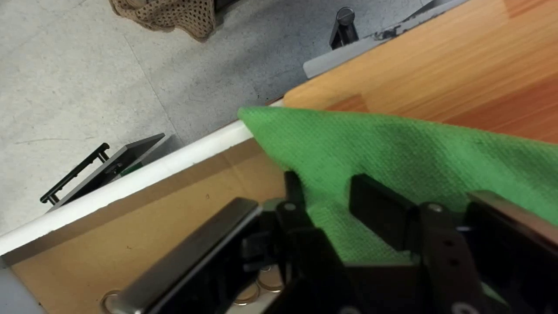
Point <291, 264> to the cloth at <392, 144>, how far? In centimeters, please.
Roughly 8.3 cm.
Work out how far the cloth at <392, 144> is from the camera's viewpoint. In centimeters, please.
14.8 cm.
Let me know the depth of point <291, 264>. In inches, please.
The camera is 3.7 in from point <291, 264>.
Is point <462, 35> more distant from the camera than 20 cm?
no
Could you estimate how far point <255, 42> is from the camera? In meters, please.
The camera is 0.740 m from point <255, 42>.
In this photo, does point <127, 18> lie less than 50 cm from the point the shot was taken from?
no
